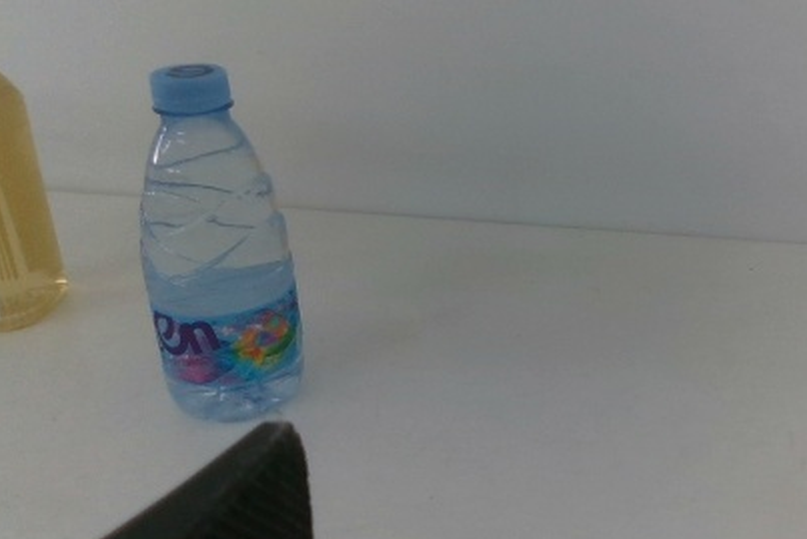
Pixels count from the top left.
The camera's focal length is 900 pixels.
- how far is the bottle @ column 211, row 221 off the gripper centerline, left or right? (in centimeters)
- It's 15cm to the left.
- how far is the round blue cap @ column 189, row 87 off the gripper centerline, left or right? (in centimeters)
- It's 15cm to the left.
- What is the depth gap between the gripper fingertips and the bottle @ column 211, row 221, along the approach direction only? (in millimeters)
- 274mm ahead.
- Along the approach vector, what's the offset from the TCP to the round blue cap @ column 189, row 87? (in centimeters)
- 28cm more.
